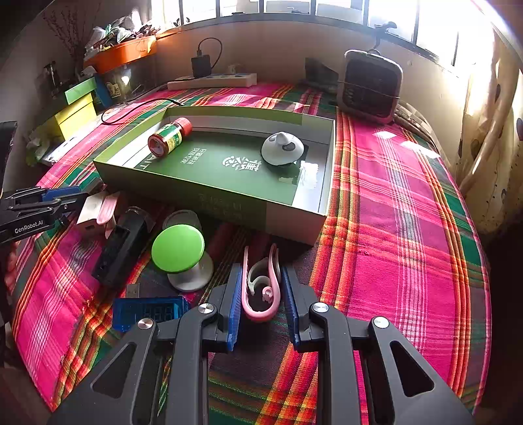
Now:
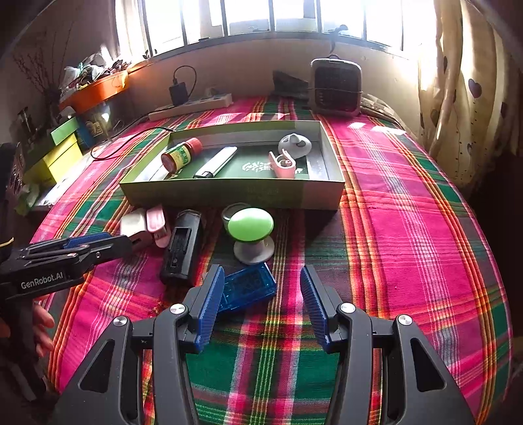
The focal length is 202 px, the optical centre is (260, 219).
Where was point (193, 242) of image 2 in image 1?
[128, 247]
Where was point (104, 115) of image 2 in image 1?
[123, 78]
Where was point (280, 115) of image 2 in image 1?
[298, 105]
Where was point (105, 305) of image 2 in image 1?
[57, 281]
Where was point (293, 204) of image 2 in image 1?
[255, 225]
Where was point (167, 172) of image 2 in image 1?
[149, 151]
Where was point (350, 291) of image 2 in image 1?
[280, 363]
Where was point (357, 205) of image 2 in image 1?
[344, 245]
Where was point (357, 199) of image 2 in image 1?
[347, 236]
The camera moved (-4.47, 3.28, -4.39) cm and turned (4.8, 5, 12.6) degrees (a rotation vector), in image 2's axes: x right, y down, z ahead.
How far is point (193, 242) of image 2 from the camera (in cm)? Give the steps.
Same point in image 1: (128, 247)
Lens distortion: too large to triangulate
Depth ≈ 15.3 cm
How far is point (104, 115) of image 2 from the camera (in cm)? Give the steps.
Same point in image 1: (123, 78)
Lens distortion: too large to triangulate
Depth ≈ 44.5 cm
